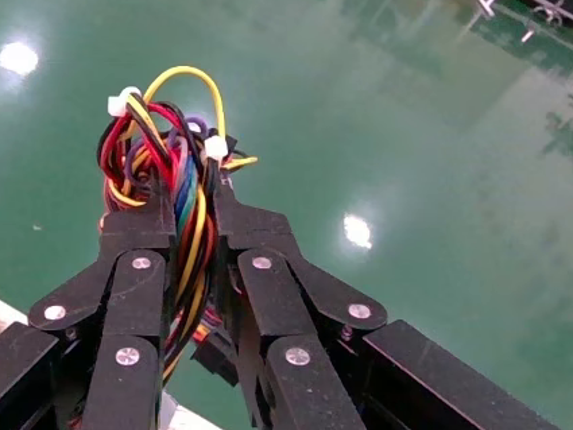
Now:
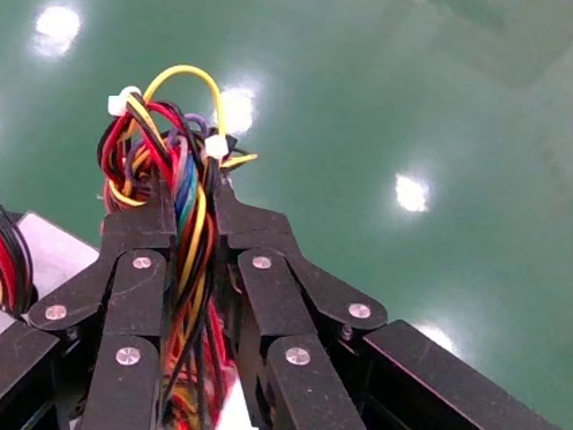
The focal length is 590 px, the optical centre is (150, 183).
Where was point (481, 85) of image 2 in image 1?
[418, 128]
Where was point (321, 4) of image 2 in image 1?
[268, 48]
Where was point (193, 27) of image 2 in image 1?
[142, 67]
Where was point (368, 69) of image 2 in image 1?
[311, 111]
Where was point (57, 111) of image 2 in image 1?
[2, 144]
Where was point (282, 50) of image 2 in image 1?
[228, 91]
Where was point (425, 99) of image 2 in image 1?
[364, 140]
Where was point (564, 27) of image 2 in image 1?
[496, 76]
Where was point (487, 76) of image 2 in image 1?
[424, 120]
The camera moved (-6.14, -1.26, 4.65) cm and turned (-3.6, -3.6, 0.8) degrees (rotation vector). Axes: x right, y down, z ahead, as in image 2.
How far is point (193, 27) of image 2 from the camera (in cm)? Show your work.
Same point in image 1: (142, 67)
Lens distortion: small
With the camera's turn undone = (142, 67) rotated by (3.6, 3.6, -0.8) degrees = (177, 28)
Disparity in x = 177 - 193 = -16 px
Pixels from centre = 177 - 150 = 27 px
Depth = (focal length × move right - pixels from centre × move ahead) / disparity = (590 × (-6.14) - 27 × 4.65) / (-16) = (-3622.6 - 125.55) / (-16) = -3748.15 / (-16) = 234.3 cm
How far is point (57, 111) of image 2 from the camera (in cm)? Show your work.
Same point in image 1: (2, 144)
Lens distortion: small
With the camera's turn undone = (2, 144) rotated by (3.6, 3.6, -0.8) degrees = (39, 109)
Disparity in x = 39 - 57 = -18 px
Pixels from centre = 39 - 150 = -111 px
Depth = (focal length × move right - pixels from centre × move ahead) / disparity = (590 × (-6.14) - (-111) × 4.65) / (-18) = (-3622.6 - (-516.15)) / (-18) = -3106.45 / (-18) = 172.6 cm
